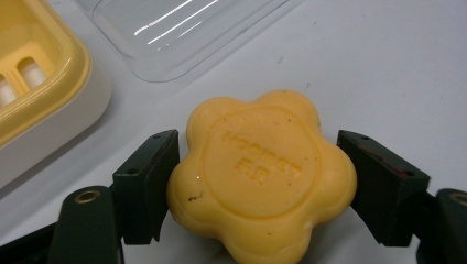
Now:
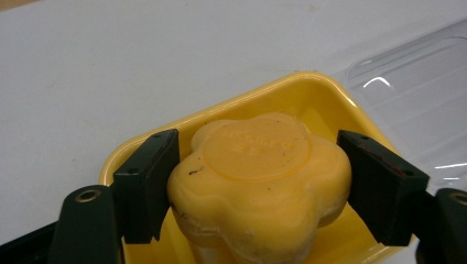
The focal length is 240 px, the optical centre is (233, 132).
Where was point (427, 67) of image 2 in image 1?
out of view
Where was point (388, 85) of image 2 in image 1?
out of view
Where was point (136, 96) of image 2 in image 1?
out of view
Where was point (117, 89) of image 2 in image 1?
out of view
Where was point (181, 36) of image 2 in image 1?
out of view
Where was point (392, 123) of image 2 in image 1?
[143, 25]
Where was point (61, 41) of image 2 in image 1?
out of view
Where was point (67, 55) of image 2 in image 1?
out of view
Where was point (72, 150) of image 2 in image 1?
out of view
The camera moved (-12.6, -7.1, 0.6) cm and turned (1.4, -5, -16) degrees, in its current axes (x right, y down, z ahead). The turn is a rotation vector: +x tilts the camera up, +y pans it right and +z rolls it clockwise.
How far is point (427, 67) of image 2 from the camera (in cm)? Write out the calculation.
Same point in image 1: out of view, so can't triangulate
Depth ≈ 17.3 cm
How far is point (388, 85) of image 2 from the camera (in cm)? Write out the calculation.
Same point in image 1: out of view, so can't triangulate
Depth ≈ 16.7 cm
